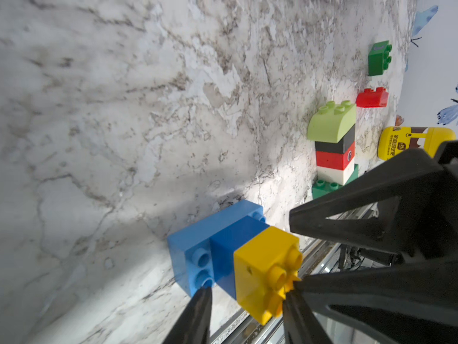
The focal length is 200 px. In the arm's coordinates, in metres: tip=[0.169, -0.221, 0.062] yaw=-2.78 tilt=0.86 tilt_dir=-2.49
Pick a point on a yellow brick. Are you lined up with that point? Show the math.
Yellow brick: at (260, 267)
Spot straight below the gripper: (245, 297)
Offset right in the image ≈ 0.000 m
Offset up in the image ≈ 0.019 m
Image right, in the arm's axes = (cos(yaw), sin(yaw)) = (cos(-2.78), sin(-2.78)) = (-0.935, -0.354)
Image up, in the arm's axes = (-sin(yaw), cos(yaw)) = (0.354, -0.935)
Move = offset right · image right + offset up · image up = 0.000 · (-0.935, -0.354) + 0.019 · (0.354, -0.935) = (0.007, -0.018) m
Goal = tip + move = (0.169, -0.221) + (0.007, -0.018) = (0.176, -0.239) m
Length of the move = √(0.007² + (-0.018)²) = 0.019 m
Lined up (within 0.02 m)? 0.019 < 0.02, so yes
